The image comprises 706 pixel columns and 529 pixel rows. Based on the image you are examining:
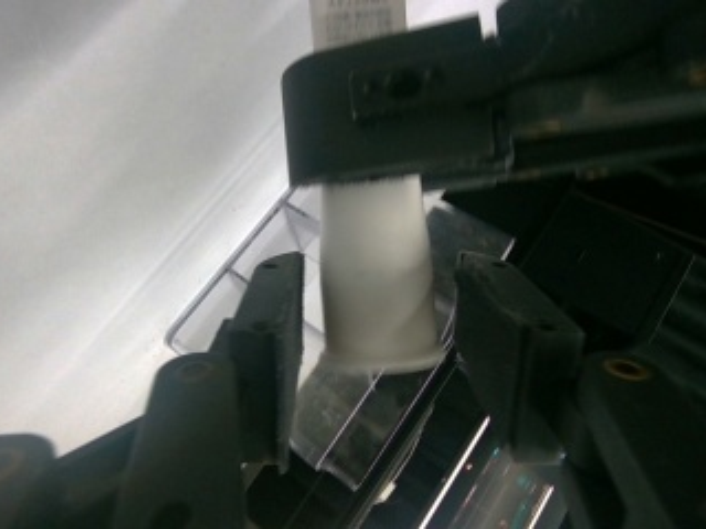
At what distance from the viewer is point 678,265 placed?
206.5 cm

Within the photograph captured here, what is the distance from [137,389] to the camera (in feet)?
0.696

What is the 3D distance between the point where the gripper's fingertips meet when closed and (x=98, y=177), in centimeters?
8.6

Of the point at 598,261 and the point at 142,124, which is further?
the point at 598,261

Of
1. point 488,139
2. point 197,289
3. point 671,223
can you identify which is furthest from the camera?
point 671,223

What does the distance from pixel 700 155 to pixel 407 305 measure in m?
0.073

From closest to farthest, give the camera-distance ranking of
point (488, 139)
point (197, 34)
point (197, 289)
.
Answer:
point (488, 139) < point (197, 34) < point (197, 289)

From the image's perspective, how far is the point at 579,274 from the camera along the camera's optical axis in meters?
2.133

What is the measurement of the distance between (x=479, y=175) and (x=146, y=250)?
0.122 m

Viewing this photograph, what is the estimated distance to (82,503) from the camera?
5.2cm

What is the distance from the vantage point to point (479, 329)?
0.079m

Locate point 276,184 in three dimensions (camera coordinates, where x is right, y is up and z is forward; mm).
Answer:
(-35, 37, 219)

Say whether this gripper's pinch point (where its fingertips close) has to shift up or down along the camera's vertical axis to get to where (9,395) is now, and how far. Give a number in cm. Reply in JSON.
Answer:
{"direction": "down", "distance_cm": 3.6}

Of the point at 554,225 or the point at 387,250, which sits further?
the point at 554,225

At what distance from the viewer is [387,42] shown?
0.081m

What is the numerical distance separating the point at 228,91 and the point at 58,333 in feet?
0.322

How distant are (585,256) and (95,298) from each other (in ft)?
7.458

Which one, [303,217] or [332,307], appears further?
[303,217]

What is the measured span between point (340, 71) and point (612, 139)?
62mm

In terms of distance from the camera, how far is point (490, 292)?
0.077 meters

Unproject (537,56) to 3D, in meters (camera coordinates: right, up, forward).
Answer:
(0.026, 0.030, 0.069)

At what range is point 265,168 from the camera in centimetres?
20.5

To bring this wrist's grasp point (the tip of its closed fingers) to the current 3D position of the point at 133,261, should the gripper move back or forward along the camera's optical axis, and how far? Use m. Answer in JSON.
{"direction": "forward", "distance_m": 0.052}

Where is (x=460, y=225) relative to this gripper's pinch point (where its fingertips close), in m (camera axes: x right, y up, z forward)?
(0.043, 0.024, 0.106)

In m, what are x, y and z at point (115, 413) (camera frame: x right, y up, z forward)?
(-0.105, -0.066, 0.207)

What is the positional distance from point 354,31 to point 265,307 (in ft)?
0.216

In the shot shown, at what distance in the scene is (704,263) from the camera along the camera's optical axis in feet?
6.954
